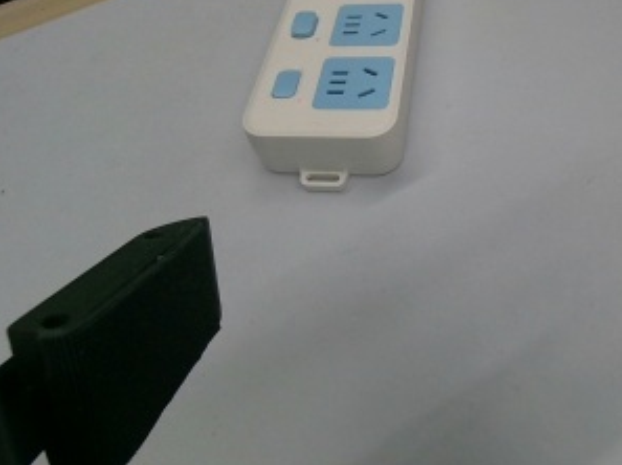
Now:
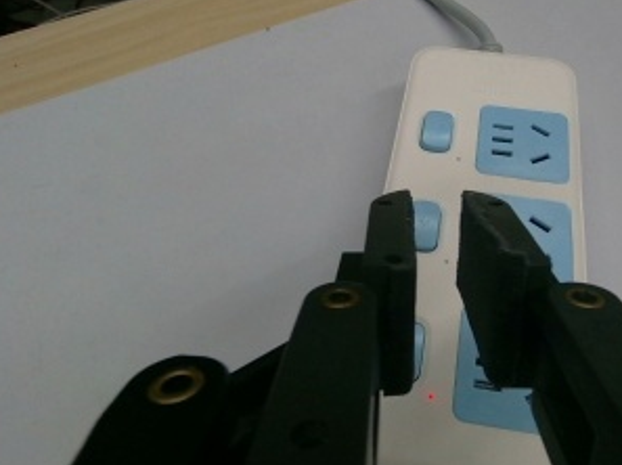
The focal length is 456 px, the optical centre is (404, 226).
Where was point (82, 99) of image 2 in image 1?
[89, 12]
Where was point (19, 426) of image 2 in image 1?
[58, 178]
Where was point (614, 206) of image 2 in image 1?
[460, 26]
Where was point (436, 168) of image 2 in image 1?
out of view
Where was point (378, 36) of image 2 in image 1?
out of view
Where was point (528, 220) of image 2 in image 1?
[374, 15]
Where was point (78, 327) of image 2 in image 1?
[92, 129]
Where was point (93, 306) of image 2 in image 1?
[101, 118]
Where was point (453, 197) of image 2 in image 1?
[327, 10]
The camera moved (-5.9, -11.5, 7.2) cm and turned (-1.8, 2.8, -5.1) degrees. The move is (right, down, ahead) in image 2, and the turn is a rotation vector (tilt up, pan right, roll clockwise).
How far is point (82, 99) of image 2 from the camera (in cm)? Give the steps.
Match in image 1: (89, 12)
Lens distortion: small
Without the rotation = (89, 12) rotated by (1.8, -2.8, 5.1) degrees = (72, -44)
Shift in y = -44 - 99 = -143 px
Pixels from centre = -44 - 226 = -270 px
Depth = (focal length * move down - pixels from centre * move ahead) / shift = (456 * (-11.5) - (-270) * 7.2) / (-143) = (-5244 - (-1944)) / (-143) = -3300 / (-143) = 23.1 cm
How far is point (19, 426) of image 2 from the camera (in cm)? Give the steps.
Match in image 1: (58, 178)
Lens distortion: small
Without the rotation = (58, 178) rotated by (1.8, -2.8, 5.1) degrees = (26, 128)
Shift in y = 128 - 426 = -298 px
Pixels from centre = 128 - 226 = -98 px
Depth = (focal length * move down - pixels from centre * move ahead) / shift = (456 * (-11.5) - (-98) * 7.2) / (-298) = (-5244 - (-705.6)) / (-298) = -4538.4 / (-298) = 15.2 cm
